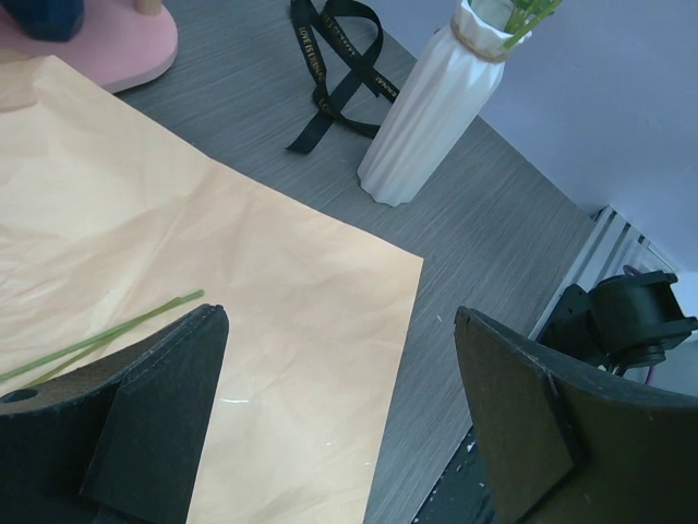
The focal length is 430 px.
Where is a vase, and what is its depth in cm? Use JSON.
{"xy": [456, 75], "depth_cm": 37.9}
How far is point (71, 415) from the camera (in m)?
0.06
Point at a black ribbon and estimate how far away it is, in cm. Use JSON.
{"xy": [307, 19], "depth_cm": 65.1}
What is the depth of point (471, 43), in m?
0.36
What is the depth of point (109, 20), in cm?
49.0
